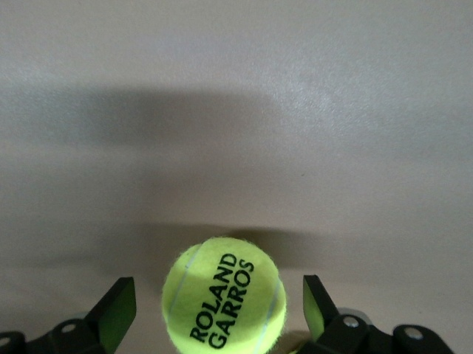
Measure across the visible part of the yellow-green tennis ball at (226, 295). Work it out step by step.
Real size ≈ 6.2 cm
Edges: (162, 295), (285, 295)
Apparent size = 285 - 162 = 123 px
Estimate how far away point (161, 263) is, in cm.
18.9
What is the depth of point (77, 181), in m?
0.176
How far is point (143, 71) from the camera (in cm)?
16.2
